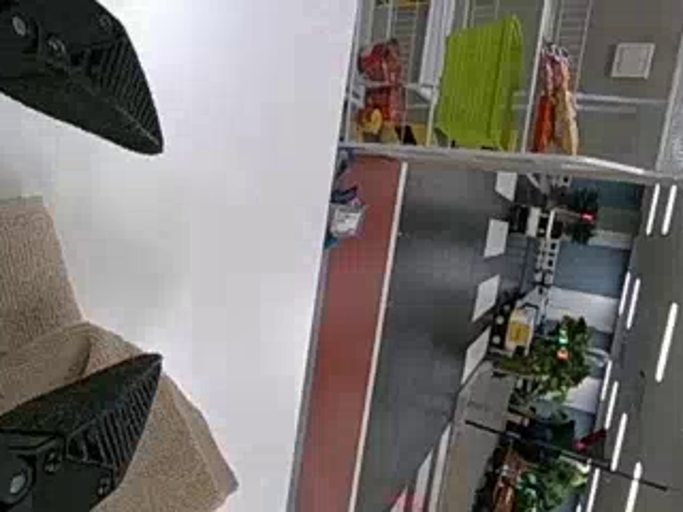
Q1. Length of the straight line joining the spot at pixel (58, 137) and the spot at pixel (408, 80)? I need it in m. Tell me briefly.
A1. It's about 1.62 m.

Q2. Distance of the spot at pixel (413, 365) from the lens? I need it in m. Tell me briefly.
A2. Maybe 4.14 m.

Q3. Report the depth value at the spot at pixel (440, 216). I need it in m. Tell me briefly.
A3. The camera is 4.13 m from the spot at pixel (440, 216).

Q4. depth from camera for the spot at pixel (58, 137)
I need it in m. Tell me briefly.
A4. Estimated at 0.28 m.

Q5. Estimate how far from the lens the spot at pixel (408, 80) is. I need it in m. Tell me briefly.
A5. It's 1.72 m away.

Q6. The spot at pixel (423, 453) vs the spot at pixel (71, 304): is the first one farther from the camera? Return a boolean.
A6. True

